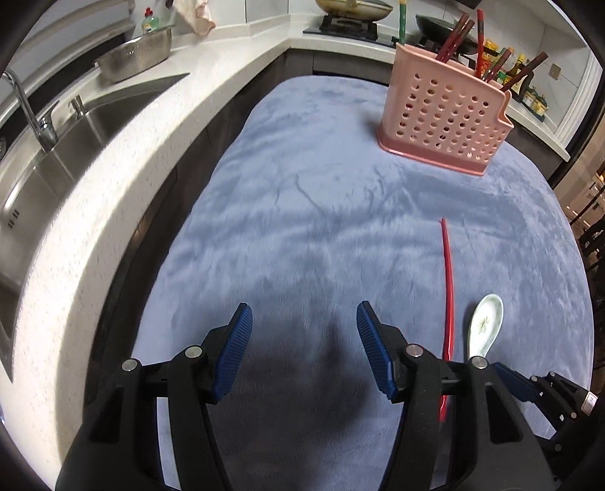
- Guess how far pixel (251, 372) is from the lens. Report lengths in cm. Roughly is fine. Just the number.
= 14
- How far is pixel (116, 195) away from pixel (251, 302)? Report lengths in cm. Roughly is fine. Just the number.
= 16
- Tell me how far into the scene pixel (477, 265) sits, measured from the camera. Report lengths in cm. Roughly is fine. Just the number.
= 19
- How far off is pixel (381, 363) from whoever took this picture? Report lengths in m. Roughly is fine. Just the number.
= 0.08
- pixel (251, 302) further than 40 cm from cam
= nope
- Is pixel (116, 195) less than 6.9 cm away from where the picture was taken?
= nope
